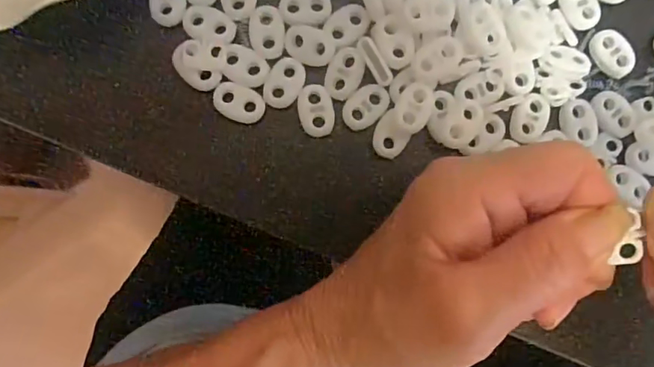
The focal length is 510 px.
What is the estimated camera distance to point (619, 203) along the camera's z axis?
161 millimetres

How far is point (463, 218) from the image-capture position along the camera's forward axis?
154 millimetres

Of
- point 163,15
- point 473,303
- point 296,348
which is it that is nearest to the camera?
point 473,303

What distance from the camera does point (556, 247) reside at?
0.489 feet

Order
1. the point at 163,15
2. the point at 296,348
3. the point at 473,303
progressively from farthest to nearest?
the point at 163,15
the point at 296,348
the point at 473,303

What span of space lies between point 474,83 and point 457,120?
21mm

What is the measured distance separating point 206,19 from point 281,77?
0.130ft

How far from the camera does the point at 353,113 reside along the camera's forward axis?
0.226 metres

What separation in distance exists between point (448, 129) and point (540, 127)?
0.044 meters

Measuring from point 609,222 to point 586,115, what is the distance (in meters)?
0.089

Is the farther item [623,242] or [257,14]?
[257,14]

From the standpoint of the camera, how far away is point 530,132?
0.229 m

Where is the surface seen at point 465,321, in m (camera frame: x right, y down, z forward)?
(0.039, 0.040, 0.144)

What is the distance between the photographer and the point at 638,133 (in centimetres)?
22.8

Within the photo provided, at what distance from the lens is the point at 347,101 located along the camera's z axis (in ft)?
0.738

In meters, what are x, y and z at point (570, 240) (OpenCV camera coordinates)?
(0.073, 0.017, 0.152)

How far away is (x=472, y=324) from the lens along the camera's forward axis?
5.67 inches

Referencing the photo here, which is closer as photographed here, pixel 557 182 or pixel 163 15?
pixel 557 182

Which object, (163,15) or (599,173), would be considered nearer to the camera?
(599,173)

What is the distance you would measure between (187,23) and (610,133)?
7.59 inches

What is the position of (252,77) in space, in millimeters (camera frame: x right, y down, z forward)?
(-32, -45, 224)

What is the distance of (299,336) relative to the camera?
178 millimetres
